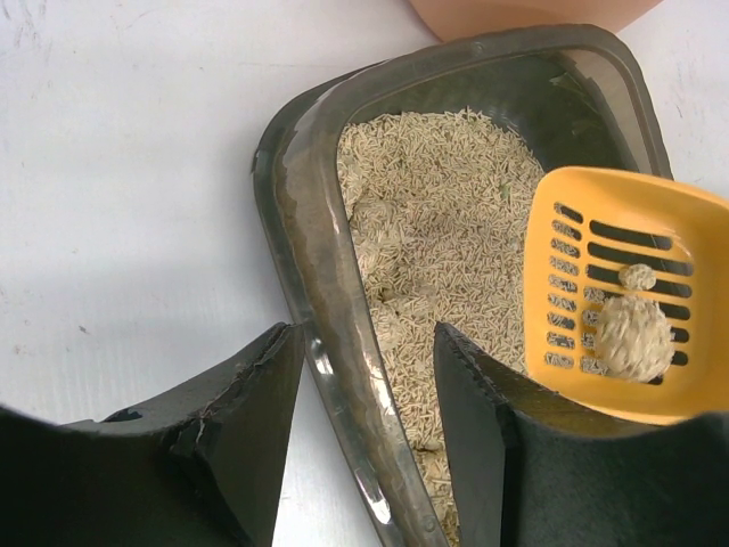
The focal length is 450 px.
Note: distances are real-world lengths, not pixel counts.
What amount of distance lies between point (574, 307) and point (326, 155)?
0.13 m

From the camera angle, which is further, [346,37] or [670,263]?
[346,37]

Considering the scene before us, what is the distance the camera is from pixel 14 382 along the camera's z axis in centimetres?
25.2

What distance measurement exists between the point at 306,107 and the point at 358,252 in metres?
0.09

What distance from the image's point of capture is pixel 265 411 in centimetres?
10.4

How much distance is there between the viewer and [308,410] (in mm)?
294

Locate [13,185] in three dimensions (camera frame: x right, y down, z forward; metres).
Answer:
(-0.210, -0.055, 0.263)

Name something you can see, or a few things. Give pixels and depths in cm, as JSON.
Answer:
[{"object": "scoop", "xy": [621, 286], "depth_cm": 19.9}]

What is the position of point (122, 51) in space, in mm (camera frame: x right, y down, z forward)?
(-159, -148, 289)

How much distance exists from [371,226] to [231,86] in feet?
0.45

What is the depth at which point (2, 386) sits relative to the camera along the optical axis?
25.0 centimetres

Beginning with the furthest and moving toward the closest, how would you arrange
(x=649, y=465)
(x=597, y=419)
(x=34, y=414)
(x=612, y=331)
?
(x=34, y=414), (x=612, y=331), (x=597, y=419), (x=649, y=465)

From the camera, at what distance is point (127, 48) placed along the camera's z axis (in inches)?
11.42

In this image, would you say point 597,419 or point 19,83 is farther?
point 19,83

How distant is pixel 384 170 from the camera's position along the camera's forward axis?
312 mm

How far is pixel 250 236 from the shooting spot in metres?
0.30

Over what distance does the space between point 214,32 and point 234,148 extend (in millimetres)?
85

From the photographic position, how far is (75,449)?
0.142ft
